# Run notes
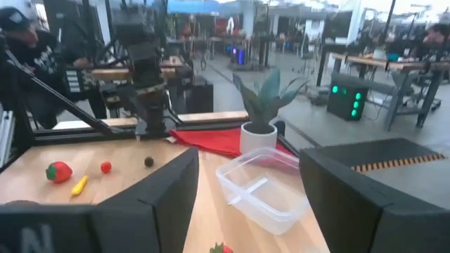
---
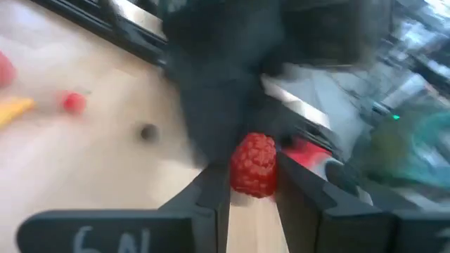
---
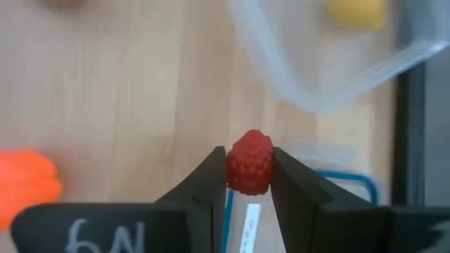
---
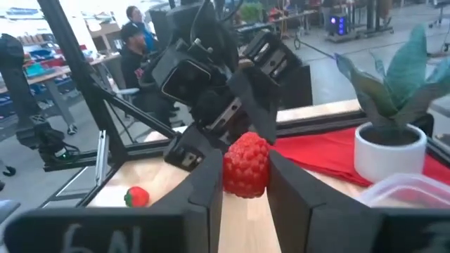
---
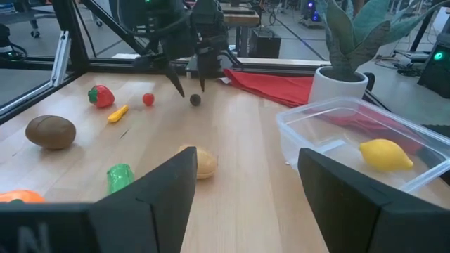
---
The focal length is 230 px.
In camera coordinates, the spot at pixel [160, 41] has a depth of 38 cm.
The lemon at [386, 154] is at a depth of 30 cm.
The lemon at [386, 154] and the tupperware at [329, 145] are 8 cm apart.
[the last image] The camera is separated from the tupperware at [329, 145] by 37 cm.
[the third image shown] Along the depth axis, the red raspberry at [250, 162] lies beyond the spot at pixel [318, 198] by 4 cm.
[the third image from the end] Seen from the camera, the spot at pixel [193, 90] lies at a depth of 20 cm.
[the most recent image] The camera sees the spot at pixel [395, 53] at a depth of 348 cm.
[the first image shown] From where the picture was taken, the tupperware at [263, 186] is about 50 cm away.
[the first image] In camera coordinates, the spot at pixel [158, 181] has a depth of 7 cm.
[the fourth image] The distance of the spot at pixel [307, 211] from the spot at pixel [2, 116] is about 473 cm.
